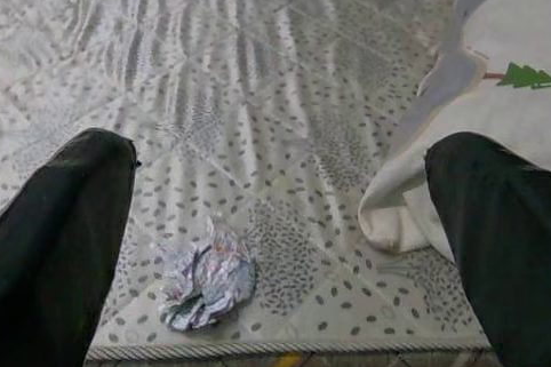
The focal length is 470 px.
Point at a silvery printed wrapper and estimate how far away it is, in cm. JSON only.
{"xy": [209, 277], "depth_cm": 37.2}
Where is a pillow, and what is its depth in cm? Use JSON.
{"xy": [519, 77], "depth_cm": 41.3}
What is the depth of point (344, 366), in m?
0.37
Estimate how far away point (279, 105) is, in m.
0.55
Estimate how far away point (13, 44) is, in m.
0.58
